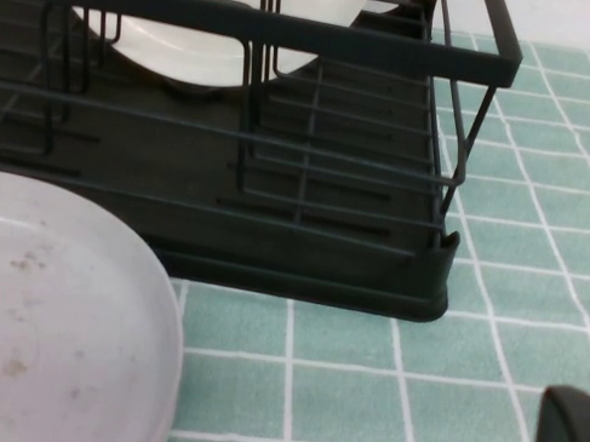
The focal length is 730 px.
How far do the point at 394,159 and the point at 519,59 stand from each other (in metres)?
0.15

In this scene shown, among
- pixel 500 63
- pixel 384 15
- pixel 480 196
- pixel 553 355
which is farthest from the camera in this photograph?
pixel 384 15

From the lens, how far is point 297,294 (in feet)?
1.03

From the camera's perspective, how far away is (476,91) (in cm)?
46.5

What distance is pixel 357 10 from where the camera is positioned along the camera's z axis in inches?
14.82

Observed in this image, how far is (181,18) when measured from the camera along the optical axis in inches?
10.02

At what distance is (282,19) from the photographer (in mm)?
248

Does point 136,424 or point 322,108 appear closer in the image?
point 136,424

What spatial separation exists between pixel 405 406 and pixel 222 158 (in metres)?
0.16

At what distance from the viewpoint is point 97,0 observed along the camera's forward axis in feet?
0.84

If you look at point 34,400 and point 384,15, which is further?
point 384,15

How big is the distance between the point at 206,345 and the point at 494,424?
0.12 metres

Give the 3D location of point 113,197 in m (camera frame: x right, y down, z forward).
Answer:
(-0.083, -0.010, 0.333)

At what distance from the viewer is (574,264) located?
0.36 m

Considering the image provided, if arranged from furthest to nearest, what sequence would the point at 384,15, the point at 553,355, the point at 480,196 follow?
the point at 384,15 → the point at 480,196 → the point at 553,355

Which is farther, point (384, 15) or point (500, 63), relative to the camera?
point (384, 15)

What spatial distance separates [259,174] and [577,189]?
0.18m

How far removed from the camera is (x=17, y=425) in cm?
24.7

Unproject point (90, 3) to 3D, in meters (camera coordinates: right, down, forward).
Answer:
(-0.071, -0.076, 0.256)

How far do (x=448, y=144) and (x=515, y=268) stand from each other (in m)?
0.10

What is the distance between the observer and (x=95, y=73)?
407 mm

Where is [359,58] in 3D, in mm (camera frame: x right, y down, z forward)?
(22, -55, 251)

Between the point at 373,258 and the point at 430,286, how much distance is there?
1.11 inches
